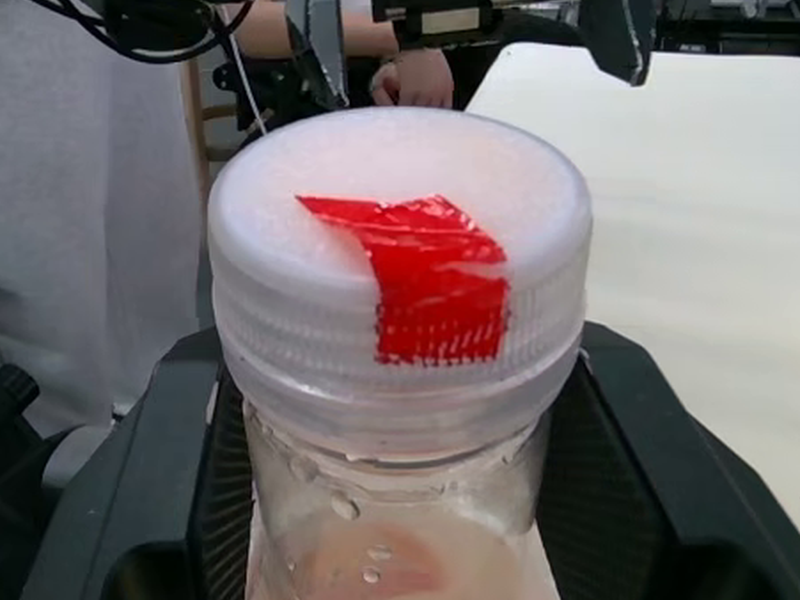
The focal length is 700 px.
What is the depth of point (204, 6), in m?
0.36
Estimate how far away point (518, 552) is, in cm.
8.1
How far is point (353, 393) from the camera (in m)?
0.06
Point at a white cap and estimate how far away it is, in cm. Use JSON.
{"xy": [298, 293], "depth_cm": 5.8}
